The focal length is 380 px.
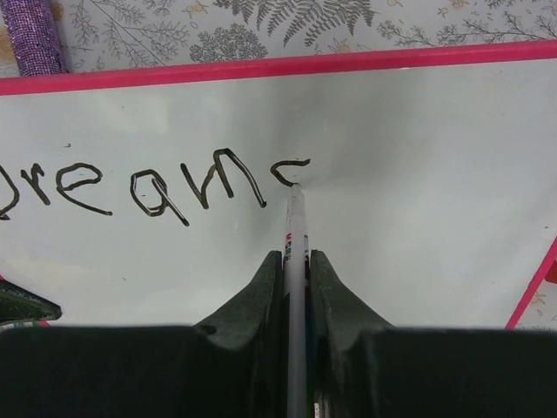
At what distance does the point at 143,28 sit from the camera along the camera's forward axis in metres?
0.382

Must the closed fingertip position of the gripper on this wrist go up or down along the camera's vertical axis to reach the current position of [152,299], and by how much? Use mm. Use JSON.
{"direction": "down", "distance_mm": 41}

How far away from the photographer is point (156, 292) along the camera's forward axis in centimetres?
25.3

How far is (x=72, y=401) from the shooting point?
0.102ft

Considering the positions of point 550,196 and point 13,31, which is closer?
point 550,196

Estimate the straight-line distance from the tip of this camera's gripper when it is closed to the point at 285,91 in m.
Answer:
0.069

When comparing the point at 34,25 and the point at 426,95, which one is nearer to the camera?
the point at 426,95

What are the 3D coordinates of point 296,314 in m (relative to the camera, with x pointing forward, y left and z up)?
(0.105, -0.005, -0.030)

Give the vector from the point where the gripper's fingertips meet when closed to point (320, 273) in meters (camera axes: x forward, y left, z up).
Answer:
(-0.033, -0.006, 0.000)

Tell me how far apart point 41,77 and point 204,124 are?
6.8 cm

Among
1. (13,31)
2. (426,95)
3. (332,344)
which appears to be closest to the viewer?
(332,344)

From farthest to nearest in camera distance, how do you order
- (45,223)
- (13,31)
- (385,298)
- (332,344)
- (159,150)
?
(13,31) → (385,298) → (45,223) → (159,150) → (332,344)

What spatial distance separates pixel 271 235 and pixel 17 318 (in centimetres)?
19.3

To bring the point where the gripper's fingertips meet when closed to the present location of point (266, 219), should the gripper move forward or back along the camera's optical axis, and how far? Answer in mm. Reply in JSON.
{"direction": "forward", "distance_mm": 54}

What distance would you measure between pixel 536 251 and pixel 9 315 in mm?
341

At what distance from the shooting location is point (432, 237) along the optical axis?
0.675ft

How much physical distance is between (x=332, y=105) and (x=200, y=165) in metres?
0.069

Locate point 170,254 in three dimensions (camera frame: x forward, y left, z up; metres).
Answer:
(0.226, 0.064, -0.027)

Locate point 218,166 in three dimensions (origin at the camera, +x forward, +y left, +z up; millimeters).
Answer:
(182, 29, 20)

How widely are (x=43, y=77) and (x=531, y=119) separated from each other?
207 mm

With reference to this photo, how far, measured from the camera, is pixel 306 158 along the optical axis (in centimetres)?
17.6

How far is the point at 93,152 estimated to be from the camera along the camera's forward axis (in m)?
0.181

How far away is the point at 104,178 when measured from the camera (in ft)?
0.625

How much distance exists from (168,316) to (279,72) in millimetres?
195

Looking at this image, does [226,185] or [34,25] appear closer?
[226,185]

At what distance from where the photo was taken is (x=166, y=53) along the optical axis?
37.9cm

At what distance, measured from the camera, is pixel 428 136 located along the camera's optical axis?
16.5 cm
